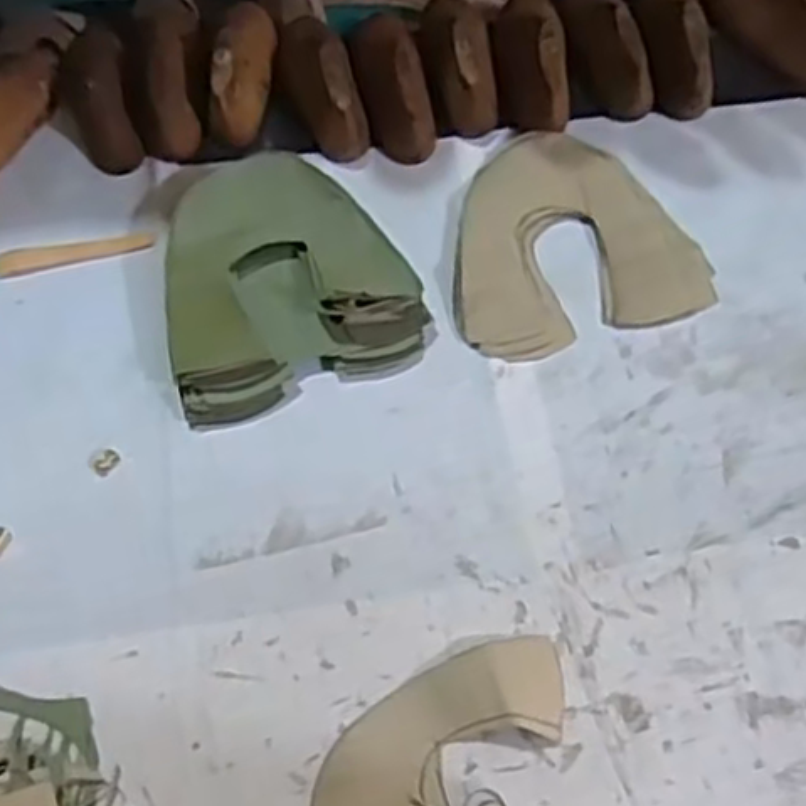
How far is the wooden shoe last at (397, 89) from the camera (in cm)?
76.6
